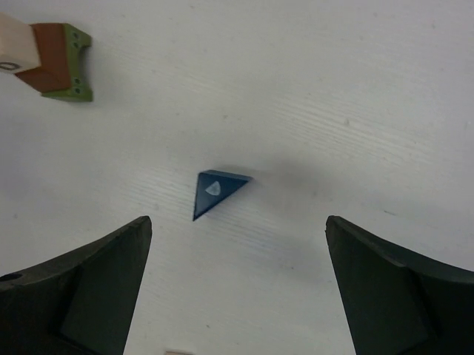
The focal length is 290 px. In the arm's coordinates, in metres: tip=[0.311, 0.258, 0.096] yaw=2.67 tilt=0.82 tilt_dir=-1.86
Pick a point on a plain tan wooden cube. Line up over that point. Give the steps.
Plain tan wooden cube: pixel (18, 52)
Spot straight below the gripper: (264, 194)
Gap right in the image ≈ -0.166 m
Gap up in the image ≈ 0.105 m
Image right, in the arm's axes = (cos(yaw), sin(yaw)) = (cos(2.67), sin(2.67)) = (-0.891, 0.454)
Image up, in the arm's axes = (-sin(yaw), cos(yaw)) = (-0.454, -0.891)
Move = gap right × image right + gap up × image up = -0.166 × (-0.891, 0.454) + 0.105 × (-0.454, -0.891) = (0.100, -0.169) m
Target = tip + move = (0.311, 0.258) + (0.100, -0.169) = (0.411, 0.089) m
Distance to move = √(0.100² + (-0.169)²) = 0.196 m
Already lined up (within 0.02 m)? 0.196 ≥ 0.02, so no
